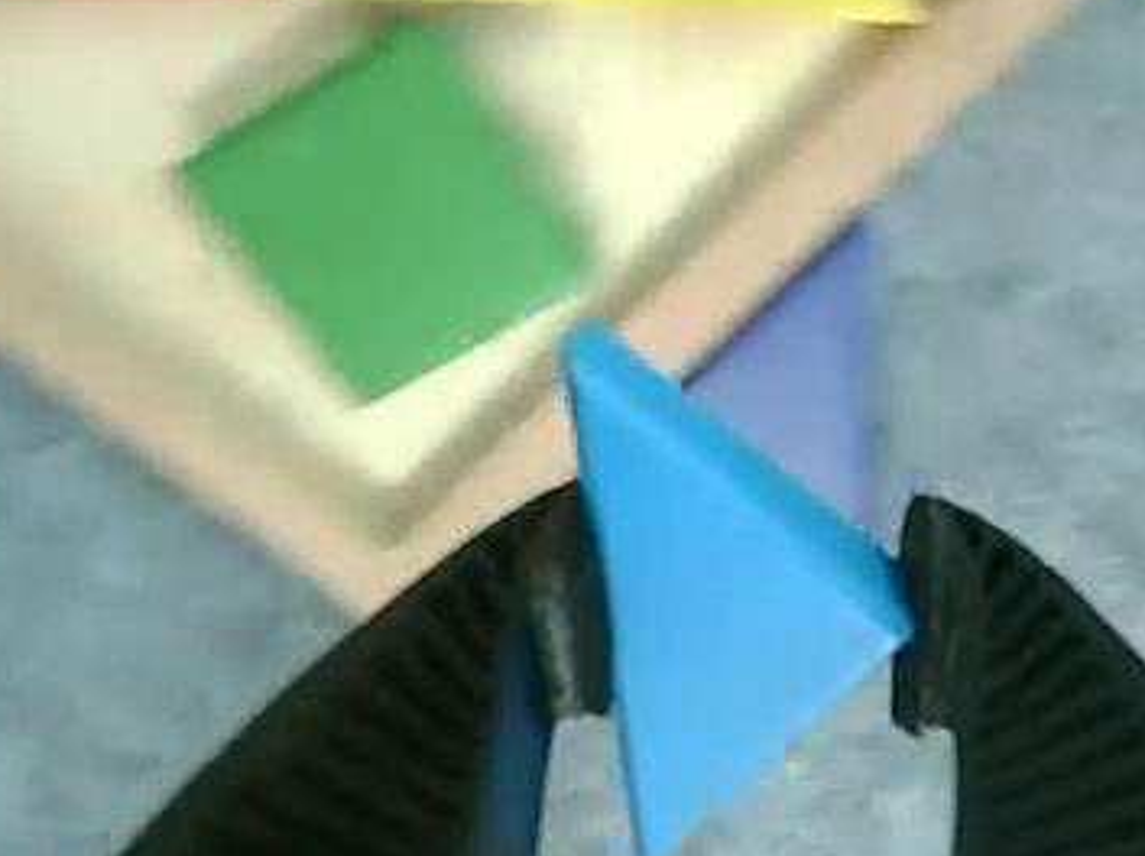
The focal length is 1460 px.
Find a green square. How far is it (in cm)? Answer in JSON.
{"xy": [384, 212], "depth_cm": 16.6}
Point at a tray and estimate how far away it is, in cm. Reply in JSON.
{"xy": [977, 40], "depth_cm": 16.1}
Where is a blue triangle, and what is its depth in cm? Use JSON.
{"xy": [705, 539], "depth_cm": 11.5}
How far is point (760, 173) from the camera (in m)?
0.169
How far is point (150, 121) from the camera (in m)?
0.170
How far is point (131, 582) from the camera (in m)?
0.194
